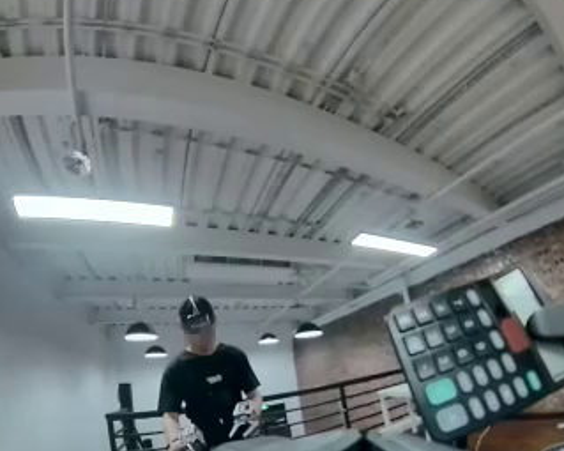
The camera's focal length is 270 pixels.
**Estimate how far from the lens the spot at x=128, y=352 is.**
516 cm

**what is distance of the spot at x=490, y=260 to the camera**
286 cm

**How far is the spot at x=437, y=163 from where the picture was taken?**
242 cm

